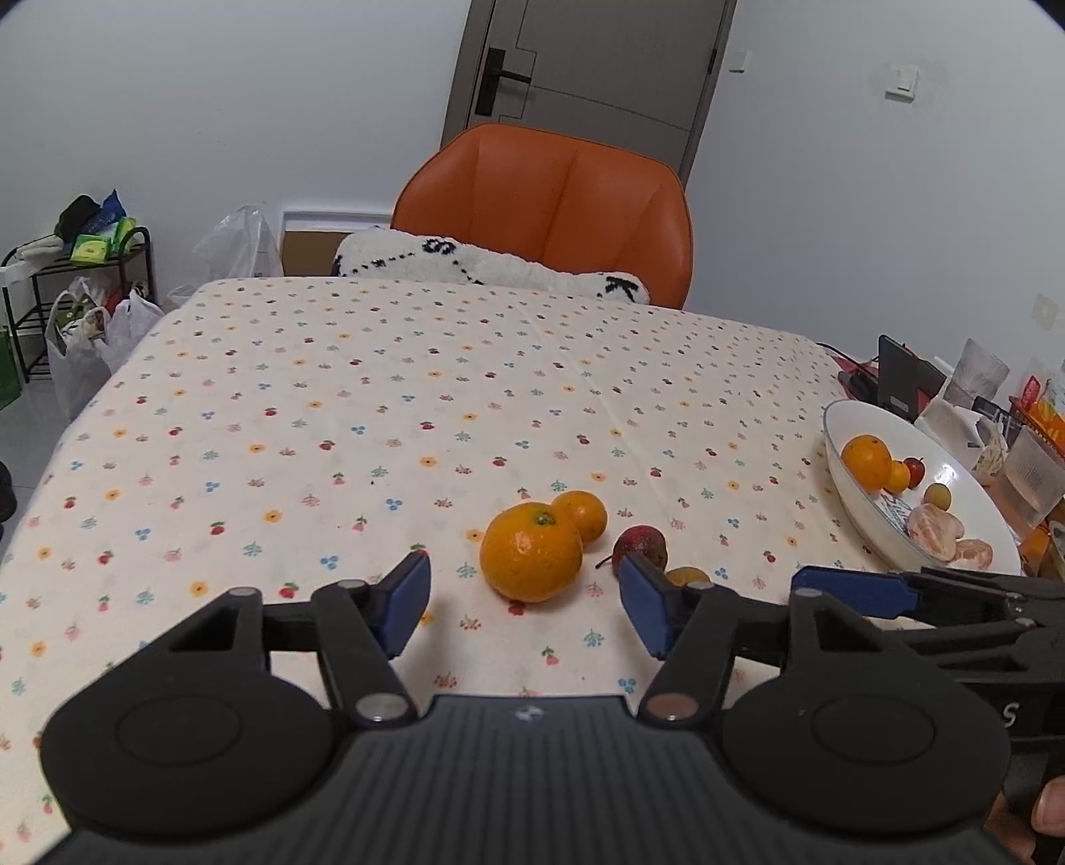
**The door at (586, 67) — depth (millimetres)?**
It's about 1250 mm away.

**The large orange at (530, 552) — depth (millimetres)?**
It's about 173 mm away.

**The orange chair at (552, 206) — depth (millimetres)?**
It's about 744 mm away.

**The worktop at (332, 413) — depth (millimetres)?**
It's about 255 mm away.

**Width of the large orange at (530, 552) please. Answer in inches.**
Best guess: 1.5 in.

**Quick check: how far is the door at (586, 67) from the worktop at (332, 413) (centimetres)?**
Roughly 158.7 cm in a straight line.

